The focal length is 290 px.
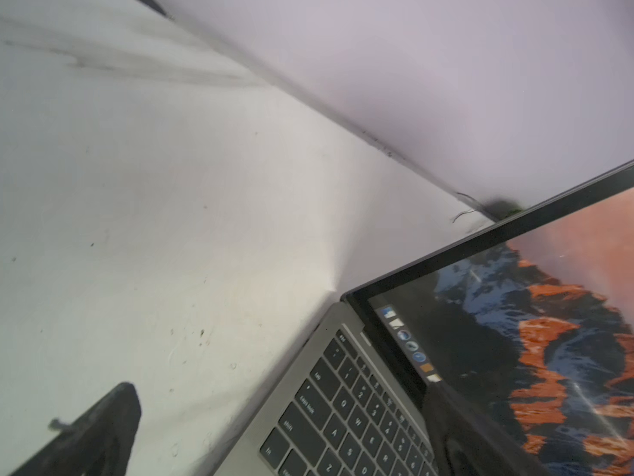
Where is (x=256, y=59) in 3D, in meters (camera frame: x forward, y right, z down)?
(0.277, -0.060, -0.163)

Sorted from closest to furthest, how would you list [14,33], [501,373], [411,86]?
[14,33], [501,373], [411,86]

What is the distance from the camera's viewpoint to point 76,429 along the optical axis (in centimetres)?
6.8

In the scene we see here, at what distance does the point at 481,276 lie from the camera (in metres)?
0.21

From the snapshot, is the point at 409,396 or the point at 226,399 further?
the point at 409,396

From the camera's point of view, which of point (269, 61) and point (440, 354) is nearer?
point (440, 354)

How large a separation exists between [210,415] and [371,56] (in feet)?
1.01

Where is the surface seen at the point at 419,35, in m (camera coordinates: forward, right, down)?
(0.265, 0.088, -0.167)

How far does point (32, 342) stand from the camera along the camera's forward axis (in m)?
0.13

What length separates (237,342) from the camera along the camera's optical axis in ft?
0.64

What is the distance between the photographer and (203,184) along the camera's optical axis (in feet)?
0.68

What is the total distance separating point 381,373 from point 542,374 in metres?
0.11

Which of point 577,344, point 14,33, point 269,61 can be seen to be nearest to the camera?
point 14,33

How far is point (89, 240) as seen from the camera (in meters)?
0.16

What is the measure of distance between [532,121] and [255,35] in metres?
0.31

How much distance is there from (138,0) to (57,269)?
8.20 inches

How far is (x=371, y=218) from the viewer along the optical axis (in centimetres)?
30.7

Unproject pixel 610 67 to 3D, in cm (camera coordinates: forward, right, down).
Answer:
(28.7, 25.9, -14.3)

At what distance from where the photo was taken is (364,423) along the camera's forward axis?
0.23 meters

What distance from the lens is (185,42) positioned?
22.8cm

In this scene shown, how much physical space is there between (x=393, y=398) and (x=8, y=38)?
14.26 inches

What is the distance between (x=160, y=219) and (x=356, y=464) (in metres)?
0.22

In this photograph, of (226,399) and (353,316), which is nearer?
(226,399)
